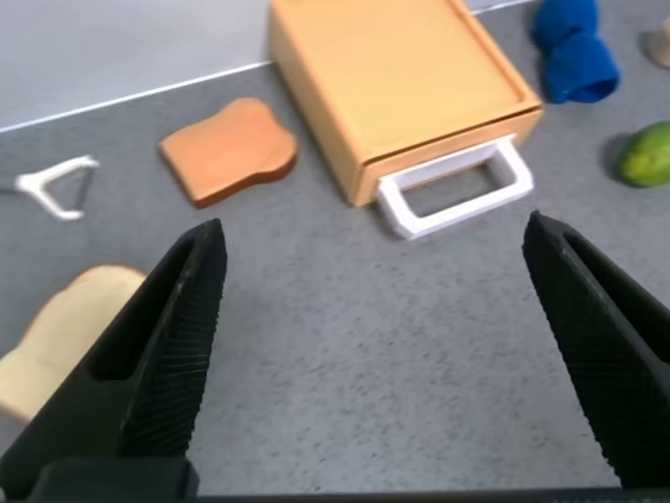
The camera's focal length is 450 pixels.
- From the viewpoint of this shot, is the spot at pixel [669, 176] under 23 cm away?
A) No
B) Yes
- A
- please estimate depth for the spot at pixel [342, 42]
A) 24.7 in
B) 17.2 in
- B
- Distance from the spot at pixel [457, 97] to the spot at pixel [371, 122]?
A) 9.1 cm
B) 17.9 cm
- A
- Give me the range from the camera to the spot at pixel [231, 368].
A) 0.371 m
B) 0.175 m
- A
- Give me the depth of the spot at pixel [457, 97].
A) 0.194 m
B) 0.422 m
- B
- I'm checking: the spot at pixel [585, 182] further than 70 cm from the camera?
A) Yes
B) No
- B
